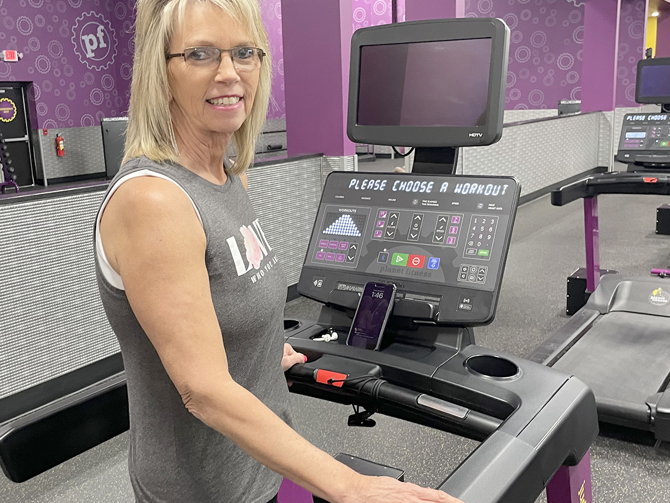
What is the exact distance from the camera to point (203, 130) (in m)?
1.04

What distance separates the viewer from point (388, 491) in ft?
2.83

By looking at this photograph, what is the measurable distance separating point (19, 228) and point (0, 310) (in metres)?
0.34

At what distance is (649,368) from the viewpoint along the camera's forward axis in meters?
2.97

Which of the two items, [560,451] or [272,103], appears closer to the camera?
[560,451]

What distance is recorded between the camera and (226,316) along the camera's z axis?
0.97m

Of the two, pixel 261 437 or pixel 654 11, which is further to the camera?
pixel 654 11

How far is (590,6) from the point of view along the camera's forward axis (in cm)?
955

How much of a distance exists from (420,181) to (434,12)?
4358mm

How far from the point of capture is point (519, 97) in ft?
37.8

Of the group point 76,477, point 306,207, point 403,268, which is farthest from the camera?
point 306,207

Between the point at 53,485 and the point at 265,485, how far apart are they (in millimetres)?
1714

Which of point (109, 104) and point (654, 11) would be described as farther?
point (654, 11)

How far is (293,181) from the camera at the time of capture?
4.29m

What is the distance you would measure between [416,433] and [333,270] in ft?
4.41

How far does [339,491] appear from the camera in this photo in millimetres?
862

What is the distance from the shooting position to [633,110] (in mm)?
10777

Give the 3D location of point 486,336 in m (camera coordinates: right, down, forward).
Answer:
(0.81, 0.45, 3.76)

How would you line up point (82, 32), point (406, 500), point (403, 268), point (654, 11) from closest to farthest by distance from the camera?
point (406, 500), point (403, 268), point (82, 32), point (654, 11)

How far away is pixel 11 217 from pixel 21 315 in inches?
16.0

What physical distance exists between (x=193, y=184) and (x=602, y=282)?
332cm

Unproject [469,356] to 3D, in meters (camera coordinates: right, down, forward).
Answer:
(0.27, 0.21, 1.42)

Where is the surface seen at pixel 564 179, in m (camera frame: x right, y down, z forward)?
(2.87, -0.89, 8.90)
